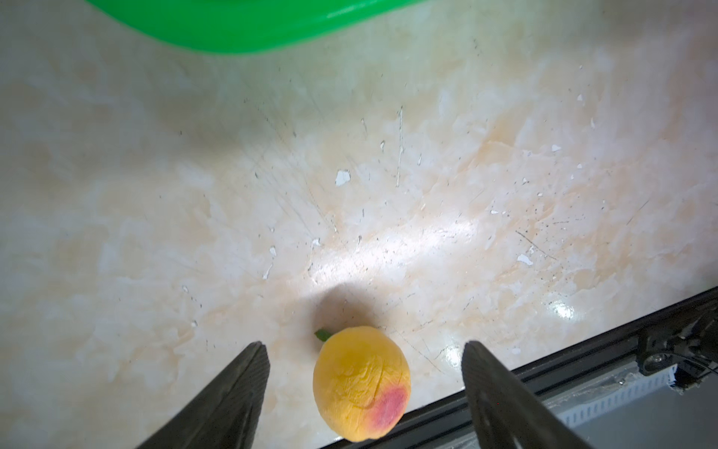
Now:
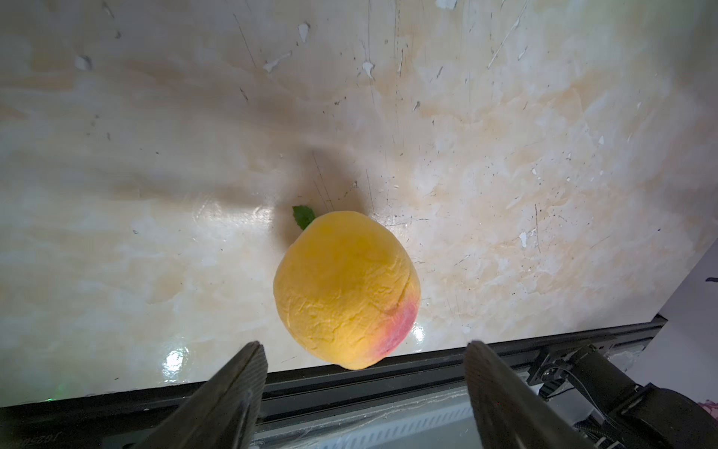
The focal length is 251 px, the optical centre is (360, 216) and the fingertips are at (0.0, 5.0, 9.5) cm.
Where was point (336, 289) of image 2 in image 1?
[333, 401]
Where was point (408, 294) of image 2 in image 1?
[384, 385]
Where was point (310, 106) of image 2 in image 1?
[295, 279]
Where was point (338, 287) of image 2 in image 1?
[334, 400]
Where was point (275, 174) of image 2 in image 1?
[295, 322]
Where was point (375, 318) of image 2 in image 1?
[360, 413]
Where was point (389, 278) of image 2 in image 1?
[363, 383]
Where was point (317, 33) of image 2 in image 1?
[280, 246]
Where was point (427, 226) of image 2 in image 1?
[417, 298]
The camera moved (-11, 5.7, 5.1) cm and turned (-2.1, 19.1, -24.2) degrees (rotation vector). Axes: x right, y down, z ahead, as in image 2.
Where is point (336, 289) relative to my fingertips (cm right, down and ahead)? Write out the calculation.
Match in image 1: (333, 401)
Lens distortion: small
Without the rotation = (333, 401) rotated by (2.1, -19.1, 24.2) degrees = (161, 365)
Parallax in x = 161 - 336 = -175 px
Pixels from centre = 161 - 360 = -199 px
Depth = (focal length · move right - pixels from centre · move ahead) / parallax = (251 · (-11) - (-199) · 5.1) / (-175) = (-2761 - (-1014.9)) / (-175) = -1746.1 / (-175) = 10.0 cm
Right of the camera ≈ -1.0 cm
Down from the camera ≈ 2.7 cm
Offset = (right, down, depth) - fingertips = (-1.0, 2.7, 10.0) - (0.0, 5.0, 9.5) = (-1.0, -2.3, 0.5) cm
Between the fingers? no
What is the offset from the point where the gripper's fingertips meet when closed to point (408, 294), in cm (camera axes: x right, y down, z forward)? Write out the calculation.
Match in image 1: (384, 385)
Lens distortion: small
Without the rotation = (384, 385) rotated by (2.1, -19.1, 24.2) degrees = (228, 360)
Parallax in x = 228 - 408 = -180 px
Pixels from centre = 228 - 360 = -132 px
Depth = (focal length · move right - pixels from centre · move ahead) / parallax = (251 · (-11) - (-132) · 5.1) / (-180) = (-2761 - (-673.2)) / (-180) = -2087.8 / (-180) = 11.6 cm
Right of the camera ≈ 2.2 cm
Down from the camera ≈ 3.3 cm
Offset = (right, down, depth) - fingertips = (2.2, 3.3, 11.6) - (0.0, 5.0, 9.5) = (2.2, -1.7, 2.1) cm
Between the fingers? no
